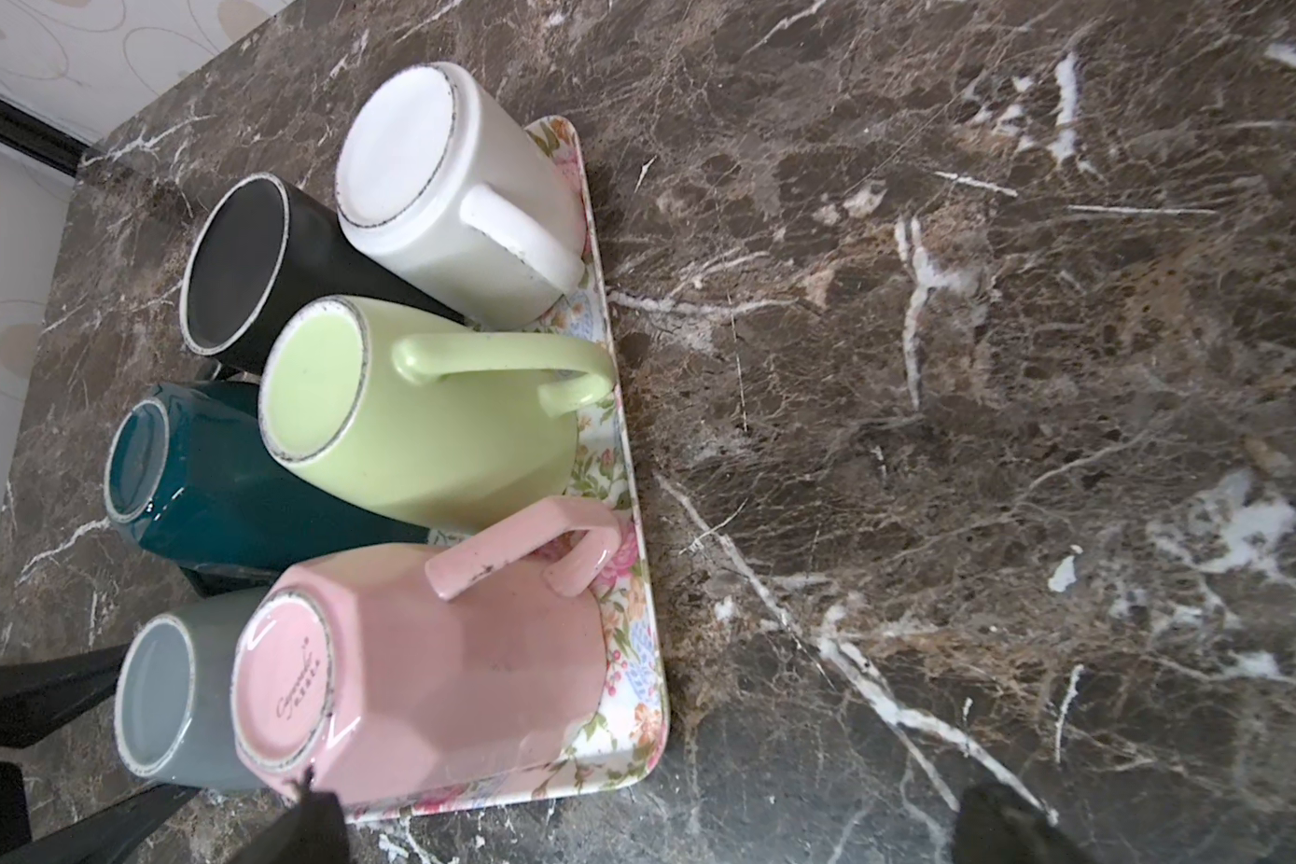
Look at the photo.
- In the photo, compared with the floral tray @ (611, 754), is the green mug @ (418, 415) down or up?
- up
- Where is the green mug @ (418, 415) vertically in the frame compared to the pink mug @ (418, 661), up or down?
- up
- Is a gripper opening of 100 millimeters wide enough to fit around the green mug @ (418, 415)? Return a boolean.
- true
- Right or left: which way would the green mug @ (418, 415) need to move to be horizontally centred in the frame?
- right
- which way must the pink mug @ (418, 661) travel sideways to end up centred in the photo?
- right
